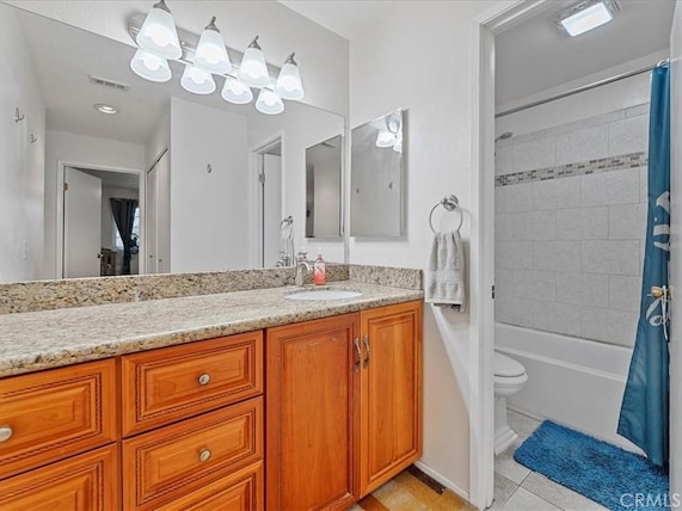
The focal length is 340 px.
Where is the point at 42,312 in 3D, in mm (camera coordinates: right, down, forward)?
(-1038, 197, 1172)

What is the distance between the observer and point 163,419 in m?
0.88

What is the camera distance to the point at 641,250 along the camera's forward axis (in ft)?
7.05

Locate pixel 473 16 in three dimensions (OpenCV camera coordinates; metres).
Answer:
(0.56, -1.01, 1.44)

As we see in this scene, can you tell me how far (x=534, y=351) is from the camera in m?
2.52

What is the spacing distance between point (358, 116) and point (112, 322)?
1651mm

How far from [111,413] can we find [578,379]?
2436 mm

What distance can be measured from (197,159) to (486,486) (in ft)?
6.36

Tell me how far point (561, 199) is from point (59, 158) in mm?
2947

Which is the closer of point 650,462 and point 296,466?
point 296,466

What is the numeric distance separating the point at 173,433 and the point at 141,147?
1146 mm

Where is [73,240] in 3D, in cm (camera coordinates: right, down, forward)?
(-103, -6, 130)

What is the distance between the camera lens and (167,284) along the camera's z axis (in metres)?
1.46

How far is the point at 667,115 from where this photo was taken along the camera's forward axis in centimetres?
154

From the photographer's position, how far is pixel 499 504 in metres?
1.47

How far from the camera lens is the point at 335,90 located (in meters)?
2.03

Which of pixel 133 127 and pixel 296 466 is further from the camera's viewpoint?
pixel 133 127

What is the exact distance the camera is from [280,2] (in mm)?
1775

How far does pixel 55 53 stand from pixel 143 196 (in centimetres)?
58

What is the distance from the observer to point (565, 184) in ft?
8.17

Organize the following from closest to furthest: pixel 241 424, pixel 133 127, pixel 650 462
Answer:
pixel 241 424
pixel 133 127
pixel 650 462

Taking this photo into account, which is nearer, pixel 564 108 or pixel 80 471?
pixel 80 471

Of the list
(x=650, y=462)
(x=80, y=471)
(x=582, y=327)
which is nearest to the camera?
(x=80, y=471)
